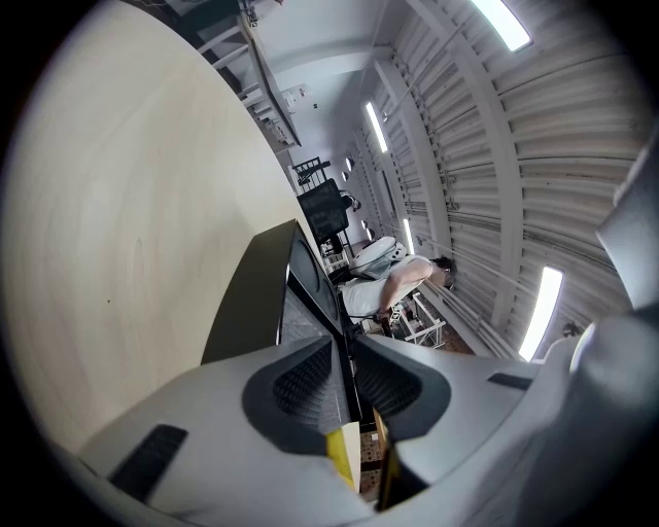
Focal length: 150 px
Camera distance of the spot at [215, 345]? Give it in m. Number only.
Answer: 0.108
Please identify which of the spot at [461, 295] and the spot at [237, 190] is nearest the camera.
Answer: spot at [237, 190]
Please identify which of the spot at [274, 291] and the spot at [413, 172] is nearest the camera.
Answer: spot at [274, 291]
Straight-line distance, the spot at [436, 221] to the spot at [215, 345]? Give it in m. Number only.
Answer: 3.233
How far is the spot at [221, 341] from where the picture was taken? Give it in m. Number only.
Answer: 0.109
